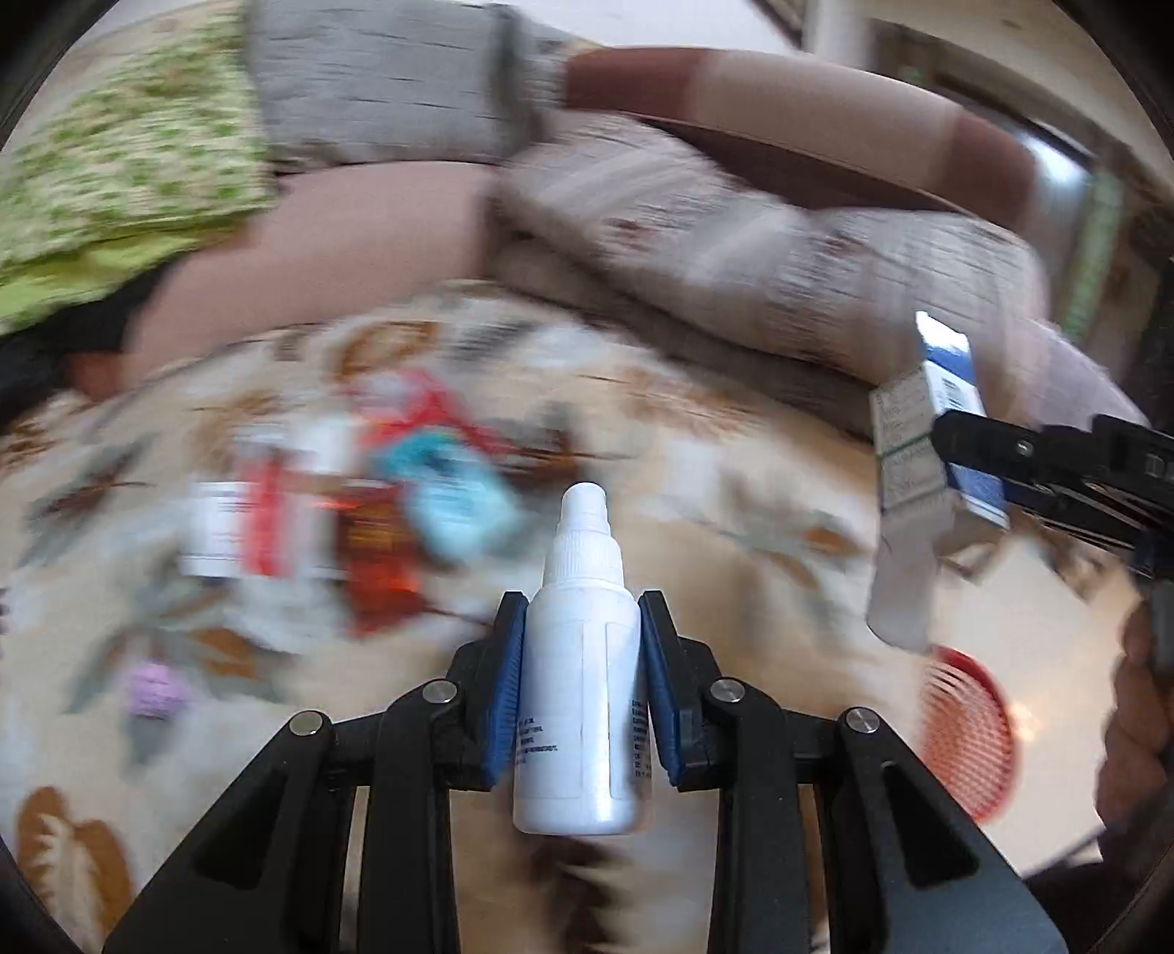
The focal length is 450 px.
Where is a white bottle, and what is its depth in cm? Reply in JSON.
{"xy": [577, 661], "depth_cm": 9.4}
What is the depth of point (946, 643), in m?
0.247
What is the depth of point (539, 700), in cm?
9.1
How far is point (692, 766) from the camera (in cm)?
6.4
